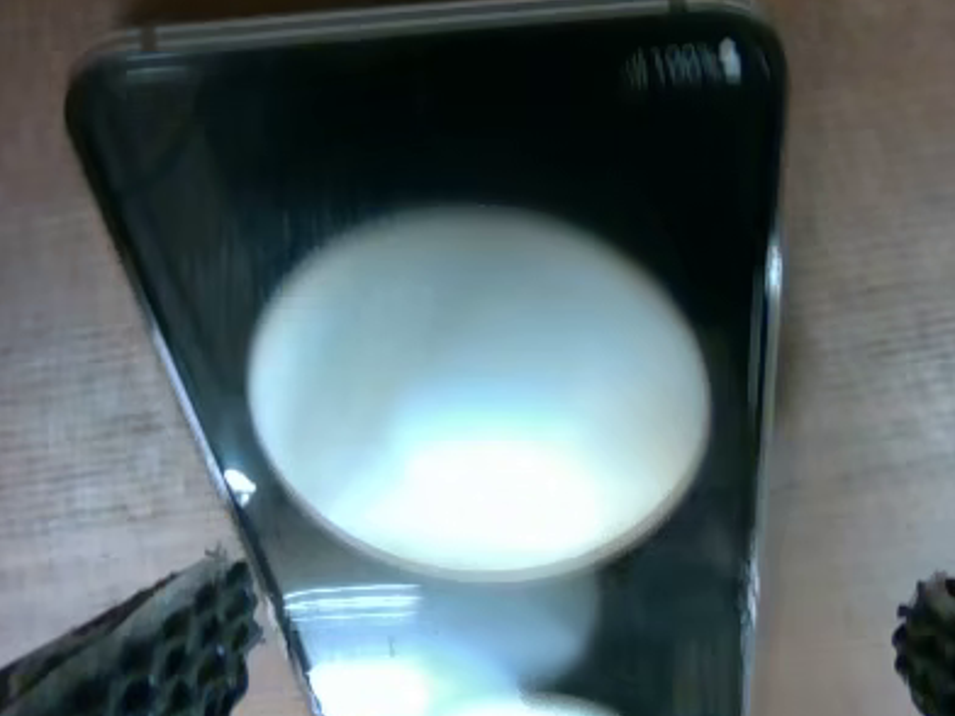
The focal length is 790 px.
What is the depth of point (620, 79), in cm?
7.6
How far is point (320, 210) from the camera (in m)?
0.081
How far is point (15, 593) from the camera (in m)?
0.122
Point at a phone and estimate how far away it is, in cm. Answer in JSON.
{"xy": [576, 110], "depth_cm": 7.8}
